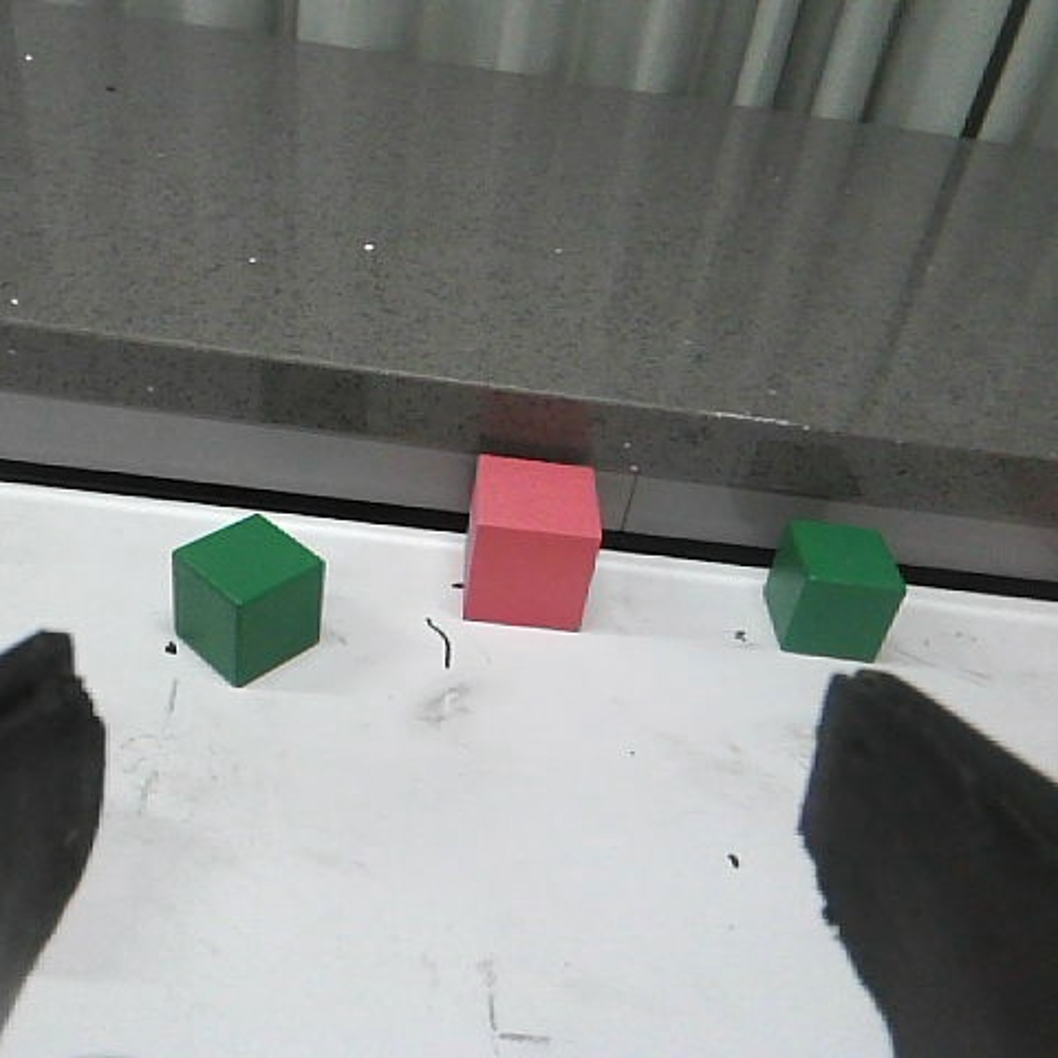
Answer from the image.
> Tell me how far into the scene the green cube at pixel (x=247, y=585) sits, measured from the camera.
A) 0.940 m
B) 0.463 m
C) 0.228 m
B) 0.463 m
> Planning a pinch grasp on the green cube at pixel (x=247, y=585): how wide is it?
A) 0.037 m
B) 0.076 m
B) 0.076 m
> Find the true width of the red cube at pixel (x=536, y=527).
A) 0.017 m
B) 0.026 m
C) 0.061 m
D) 0.040 m
C) 0.061 m
